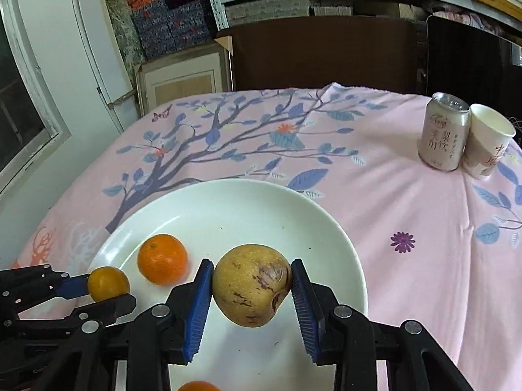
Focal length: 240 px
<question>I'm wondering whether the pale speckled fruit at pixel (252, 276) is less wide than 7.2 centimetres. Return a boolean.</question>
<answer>true</answer>
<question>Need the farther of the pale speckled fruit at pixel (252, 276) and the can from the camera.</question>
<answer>My answer is the can.</answer>
